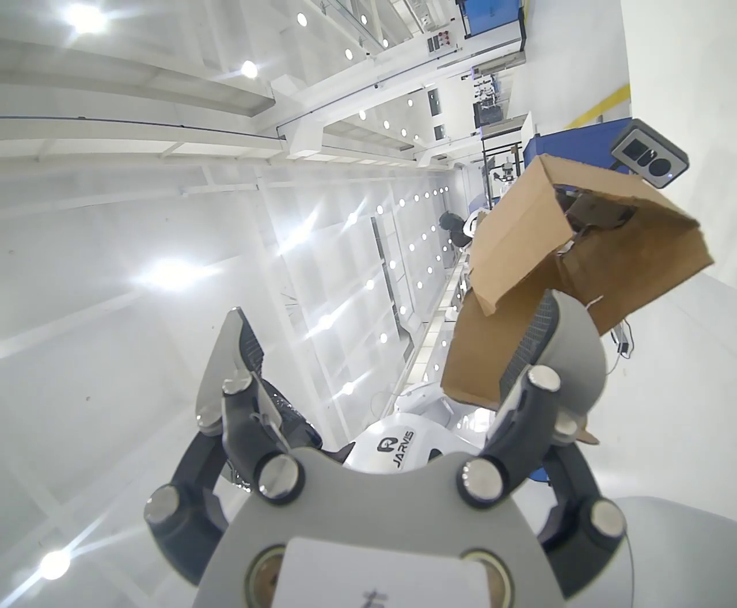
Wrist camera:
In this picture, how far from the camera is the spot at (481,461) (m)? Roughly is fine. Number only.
0.06
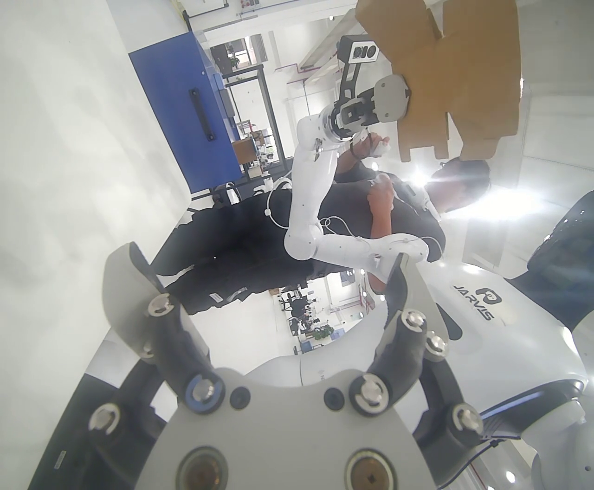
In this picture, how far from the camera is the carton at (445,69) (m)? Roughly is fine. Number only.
0.23
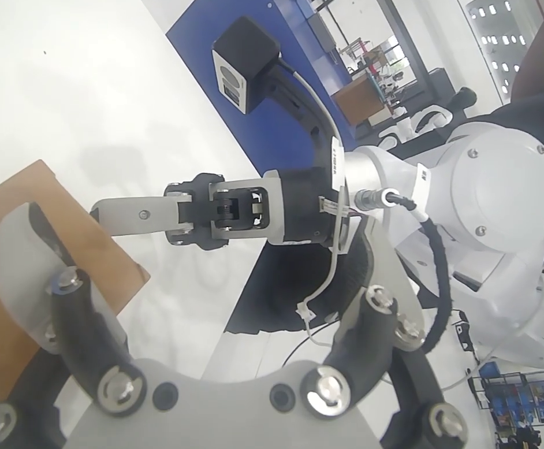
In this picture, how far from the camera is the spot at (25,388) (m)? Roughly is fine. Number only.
0.06
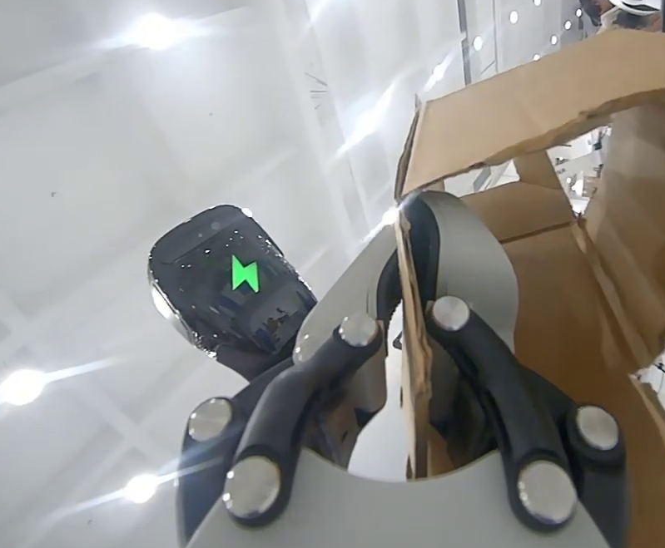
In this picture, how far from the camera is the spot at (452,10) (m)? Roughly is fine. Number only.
5.15
